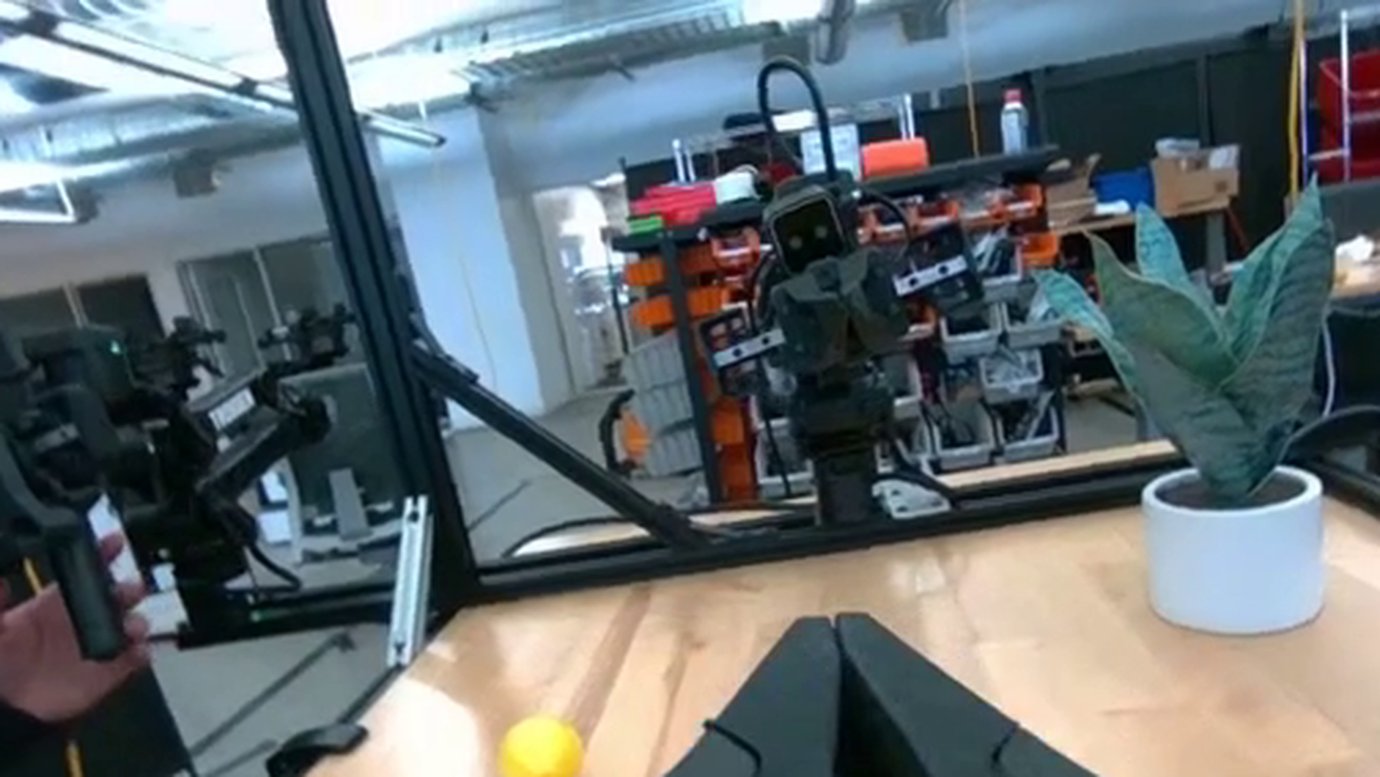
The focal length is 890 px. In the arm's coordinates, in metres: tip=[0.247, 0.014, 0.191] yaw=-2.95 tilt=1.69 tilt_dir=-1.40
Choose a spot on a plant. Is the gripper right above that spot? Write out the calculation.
Plant: at (1216, 366)
Where the gripper would land: below the image
Gap right in the image ≈ 0.233 m
Gap up in the image ≈ 0.367 m
Image right, in the arm's axes = (cos(yaw), sin(yaw)) = (cos(-2.95), sin(-2.95)) = (-0.982, -0.190)
Image up, in the arm's axes = (-sin(yaw), cos(yaw)) = (0.190, -0.982)
Move = gap right * image right + gap up * image up = 0.233 * (-0.982, -0.190) + 0.367 * (0.190, -0.982) = (-0.159, -0.405) m
New position = tip + move = (0.247, 0.014) + (-0.159, -0.405) = (0.088, -0.391) m
Length of the move = sqrt((-0.159)^2 + (-0.405)^2) = 0.435 m
Lined up (within 0.02 m)? 0.435 >= 0.02, so no
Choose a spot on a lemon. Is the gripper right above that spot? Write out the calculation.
Lemon: at (539, 745)
Where the gripper would land: below the image
Gap right in the image ≈ -0.150 m
Gap up in the image ≈ 0.313 m
Image right, in the arm's axes = (cos(yaw), sin(yaw)) = (cos(-2.95), sin(-2.95)) = (-0.982, -0.190)
Image up, in the arm's axes = (-sin(yaw), cos(yaw)) = (0.190, -0.982)
Move = gap right * image right + gap up * image up = -0.150 * (-0.982, -0.190) + 0.313 * (0.190, -0.982) = (0.207, -0.279) m
New position = tip + move = (0.247, 0.014) + (0.207, -0.279) = (0.454, -0.265) m
Length of the move = sqrt(0.207^2 + (-0.279)^2) = 0.347 m
Lined up (within 0.02 m)? 0.347 >= 0.02, so no
